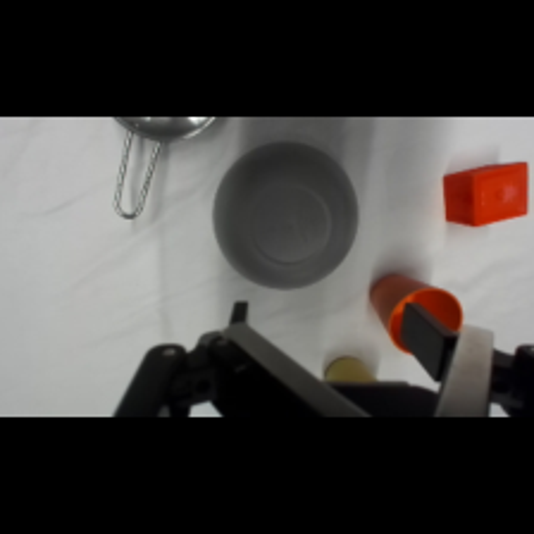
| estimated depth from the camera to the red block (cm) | 30.9 |
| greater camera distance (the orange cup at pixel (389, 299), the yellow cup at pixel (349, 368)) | yellow cup |
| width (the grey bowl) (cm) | 16.1 |
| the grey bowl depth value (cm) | 30.1 |
